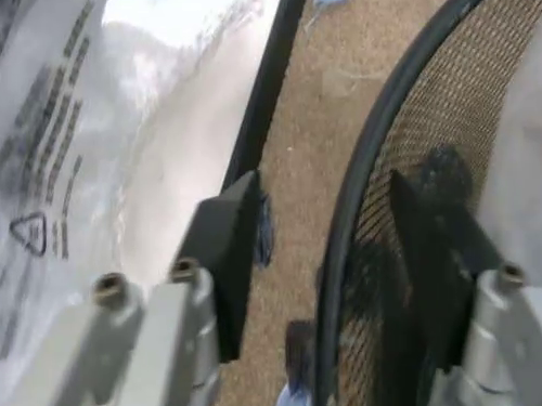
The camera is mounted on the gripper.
Along the viewing direction, how far away is the spot at x=208, y=47? A rough figure will do.

~23 centimetres

Tell me the distance from the camera to the spot at x=349, y=61. A rough figure will do.

~45 centimetres

What is the true 3D distance from the spot at x=208, y=47 to the spot at x=8, y=344? A rough figure will do.

~16 centimetres

What distance separates the spot at x=51, y=3 from the camera? A rough figure will do.

~18 centimetres

Let me know the depth of the spot at x=164, y=203. A rough figure will do.

~31 centimetres

I want to know how far the spot at x=8, y=344 is from the camera. A rough figure will do.

~17 centimetres

Estimate depth: the spot at x=300, y=379. A rough figure will do.

~36 centimetres

